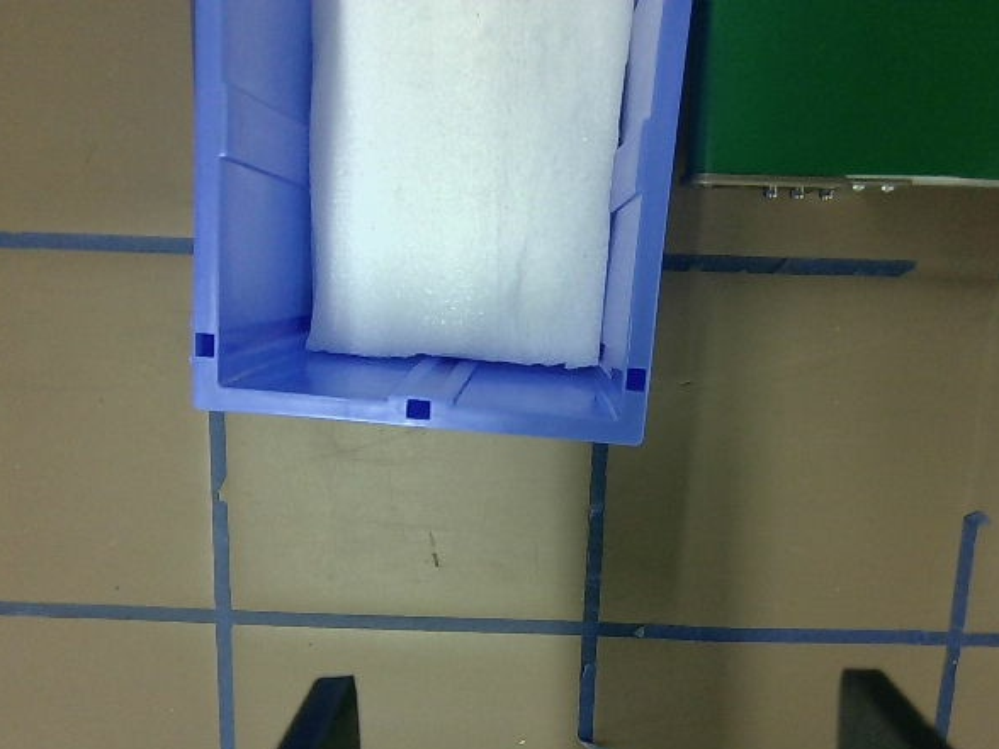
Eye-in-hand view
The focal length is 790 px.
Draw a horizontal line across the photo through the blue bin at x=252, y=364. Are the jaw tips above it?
no
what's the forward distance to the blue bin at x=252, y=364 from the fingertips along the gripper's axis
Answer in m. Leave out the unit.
0.228
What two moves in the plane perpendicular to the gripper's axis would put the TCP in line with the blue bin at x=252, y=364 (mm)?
left: 149, up: 54
